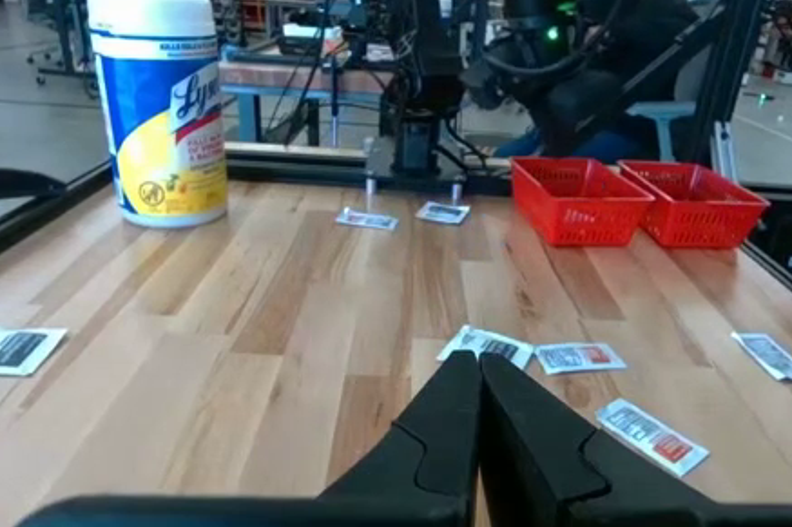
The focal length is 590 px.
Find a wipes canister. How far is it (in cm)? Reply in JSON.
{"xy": [151, 26], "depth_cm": 50.1}
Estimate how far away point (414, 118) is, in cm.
71.2
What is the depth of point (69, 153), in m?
3.255
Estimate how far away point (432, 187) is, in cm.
73.1
